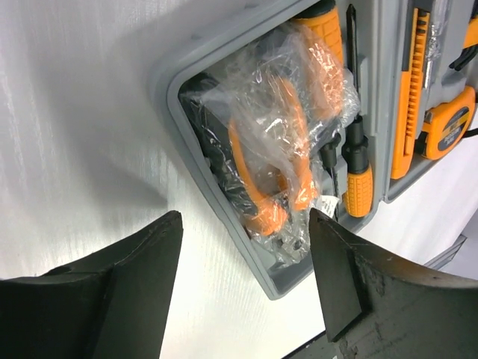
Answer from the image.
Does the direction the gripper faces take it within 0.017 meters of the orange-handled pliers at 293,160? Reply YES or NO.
NO
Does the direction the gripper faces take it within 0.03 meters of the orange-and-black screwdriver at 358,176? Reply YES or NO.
NO
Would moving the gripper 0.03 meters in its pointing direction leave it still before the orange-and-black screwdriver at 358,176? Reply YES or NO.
YES
